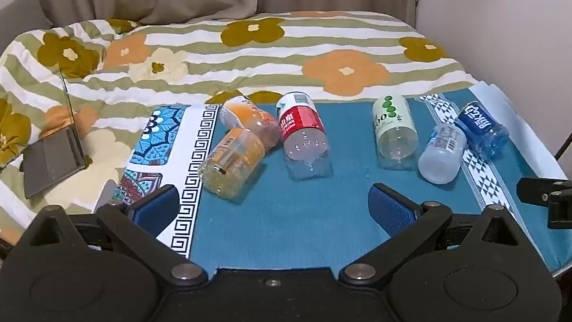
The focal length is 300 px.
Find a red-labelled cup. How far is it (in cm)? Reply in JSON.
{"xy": [304, 134], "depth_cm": 38.4}
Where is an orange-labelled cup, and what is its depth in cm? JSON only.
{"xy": [233, 162], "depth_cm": 35.5}
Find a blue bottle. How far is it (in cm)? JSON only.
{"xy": [481, 127], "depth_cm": 37.8}
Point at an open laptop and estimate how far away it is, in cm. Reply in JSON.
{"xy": [53, 158], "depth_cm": 67.4}
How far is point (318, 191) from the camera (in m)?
0.380
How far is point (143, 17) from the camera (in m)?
1.492
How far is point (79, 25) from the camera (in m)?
1.215
